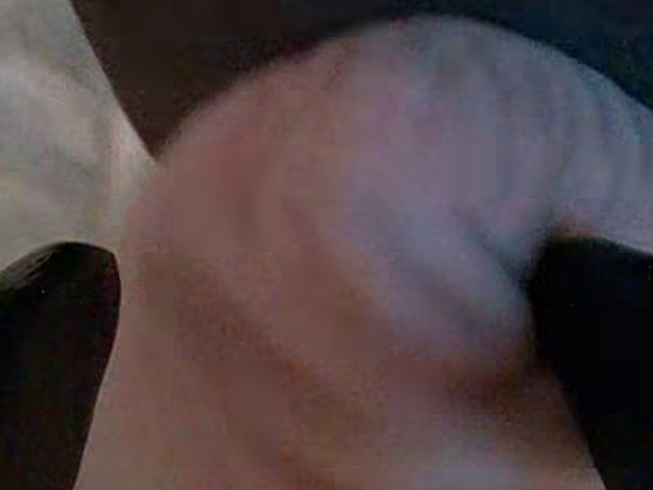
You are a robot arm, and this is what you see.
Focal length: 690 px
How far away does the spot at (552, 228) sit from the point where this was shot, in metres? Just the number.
0.096

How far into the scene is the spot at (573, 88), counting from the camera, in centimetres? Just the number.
10.1

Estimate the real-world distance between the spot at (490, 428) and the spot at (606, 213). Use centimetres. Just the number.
3.6

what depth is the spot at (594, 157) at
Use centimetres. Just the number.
10.1

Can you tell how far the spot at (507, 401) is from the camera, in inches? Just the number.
3.6

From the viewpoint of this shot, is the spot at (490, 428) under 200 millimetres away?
Yes.

